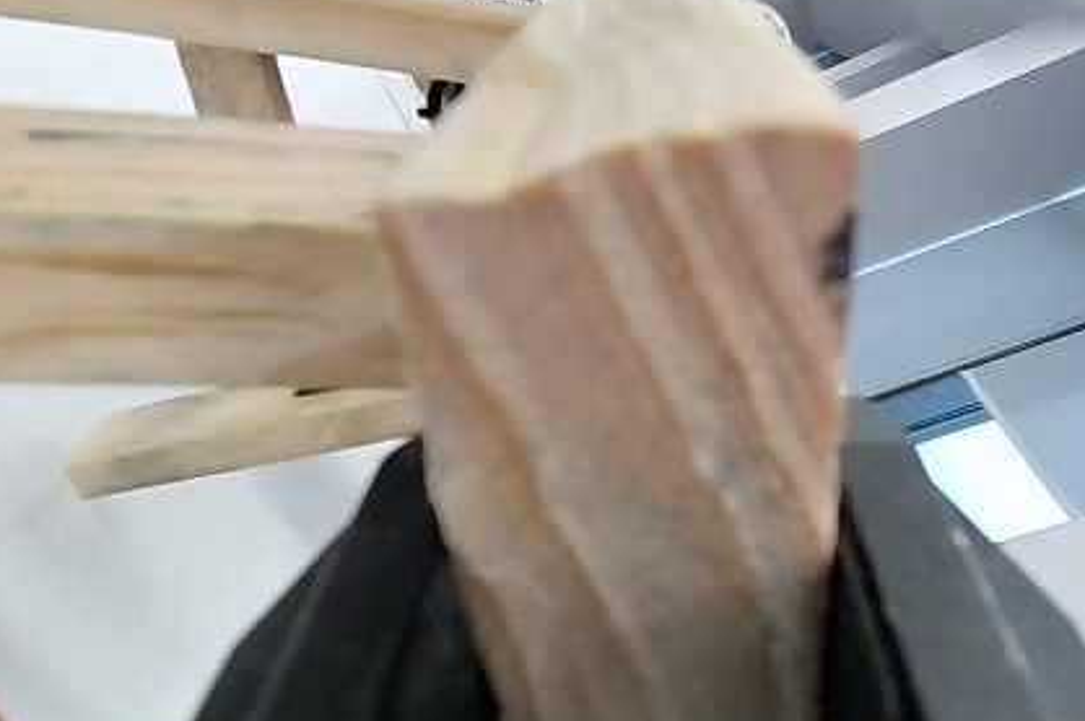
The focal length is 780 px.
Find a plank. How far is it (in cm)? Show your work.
Location: (611, 247)
Endpoints: (426, 434), (835, 459)
Span in the image = √((835 − 426)² + (459 − 434)²) = 410 px
Physical span ≈ 3.2 cm
Depth = focal length × physical span ÷ span in the image = 780 × 3.2 ÷ 410 = 6.1 cm
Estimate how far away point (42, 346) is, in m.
0.07
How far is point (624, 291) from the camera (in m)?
0.06
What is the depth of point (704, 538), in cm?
6.1
